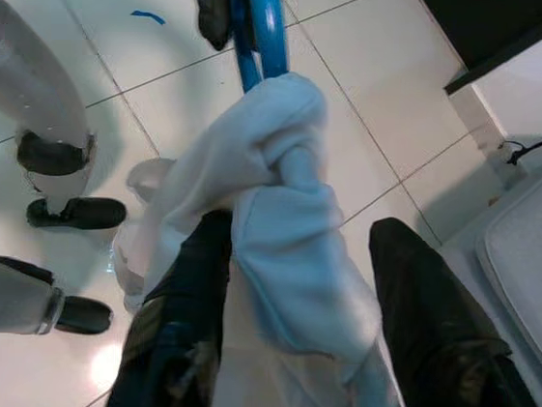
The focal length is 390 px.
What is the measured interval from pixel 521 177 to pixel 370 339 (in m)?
1.28

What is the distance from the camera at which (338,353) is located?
84mm

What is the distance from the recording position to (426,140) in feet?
3.66

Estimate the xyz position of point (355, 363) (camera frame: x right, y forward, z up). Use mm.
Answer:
(18, 83, -33)

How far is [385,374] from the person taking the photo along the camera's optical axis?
8.1 cm

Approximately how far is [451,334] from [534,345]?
876 mm

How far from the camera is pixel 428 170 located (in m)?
1.10

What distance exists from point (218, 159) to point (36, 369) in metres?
0.84

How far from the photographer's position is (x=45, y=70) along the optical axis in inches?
14.85

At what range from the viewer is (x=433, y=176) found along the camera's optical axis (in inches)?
43.45

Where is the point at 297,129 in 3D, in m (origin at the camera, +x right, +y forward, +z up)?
(0.006, 0.092, 0.018)

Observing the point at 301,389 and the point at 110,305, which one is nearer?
the point at 301,389

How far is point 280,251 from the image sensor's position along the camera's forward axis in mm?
88

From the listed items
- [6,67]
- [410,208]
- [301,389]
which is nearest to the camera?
[301,389]

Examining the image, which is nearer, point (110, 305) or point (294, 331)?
point (294, 331)

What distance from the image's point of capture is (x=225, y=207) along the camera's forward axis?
10.2 centimetres

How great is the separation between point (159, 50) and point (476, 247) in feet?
2.83

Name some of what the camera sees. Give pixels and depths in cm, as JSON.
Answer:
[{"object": "bunched white cloth", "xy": [277, 204], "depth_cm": 8.8}]
